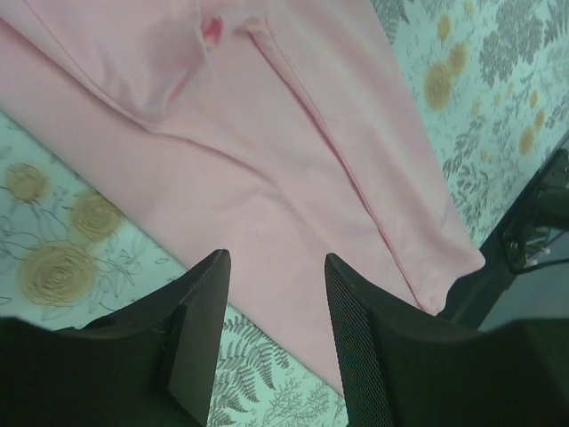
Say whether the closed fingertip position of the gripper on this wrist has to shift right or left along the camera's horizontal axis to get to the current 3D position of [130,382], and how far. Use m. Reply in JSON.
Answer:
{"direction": "left", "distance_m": 0.022}

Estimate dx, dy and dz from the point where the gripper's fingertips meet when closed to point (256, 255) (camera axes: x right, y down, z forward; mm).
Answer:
(-15, 13, 125)

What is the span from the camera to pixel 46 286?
20.1 centimetres

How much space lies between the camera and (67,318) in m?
0.210

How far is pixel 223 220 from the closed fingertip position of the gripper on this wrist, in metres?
0.110

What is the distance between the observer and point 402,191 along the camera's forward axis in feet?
1.149

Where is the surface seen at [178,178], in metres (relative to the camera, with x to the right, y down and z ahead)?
(-0.065, -0.025, 0.229)

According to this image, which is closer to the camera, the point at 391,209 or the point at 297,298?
the point at 297,298

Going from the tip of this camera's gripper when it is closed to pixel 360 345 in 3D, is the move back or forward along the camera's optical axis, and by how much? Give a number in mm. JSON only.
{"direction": "back", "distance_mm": 67}

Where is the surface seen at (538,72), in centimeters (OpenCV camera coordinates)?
(34.4, -19.0, 45.4)

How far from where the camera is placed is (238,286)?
27.1cm

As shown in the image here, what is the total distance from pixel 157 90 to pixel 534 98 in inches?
19.57

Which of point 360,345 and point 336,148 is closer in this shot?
point 360,345

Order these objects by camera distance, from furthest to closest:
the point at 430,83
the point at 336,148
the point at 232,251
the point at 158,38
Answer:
the point at 430,83 > the point at 336,148 > the point at 232,251 > the point at 158,38

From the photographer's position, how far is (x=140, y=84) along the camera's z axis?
0.205m

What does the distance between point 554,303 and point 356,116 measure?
25.84 inches

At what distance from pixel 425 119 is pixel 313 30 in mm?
157

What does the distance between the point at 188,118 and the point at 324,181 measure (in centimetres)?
12.5

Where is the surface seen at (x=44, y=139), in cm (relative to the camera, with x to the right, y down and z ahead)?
(-12.6, -4.2, 18.6)

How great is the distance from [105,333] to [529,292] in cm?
71.3

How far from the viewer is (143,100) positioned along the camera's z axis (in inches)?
8.19

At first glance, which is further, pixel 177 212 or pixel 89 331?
pixel 177 212

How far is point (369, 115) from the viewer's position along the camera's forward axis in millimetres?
301

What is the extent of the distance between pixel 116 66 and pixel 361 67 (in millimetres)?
191

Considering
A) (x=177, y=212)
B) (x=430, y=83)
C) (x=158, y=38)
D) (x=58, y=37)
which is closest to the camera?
(x=58, y=37)

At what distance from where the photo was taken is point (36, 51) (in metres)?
0.176

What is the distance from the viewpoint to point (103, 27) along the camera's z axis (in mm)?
189
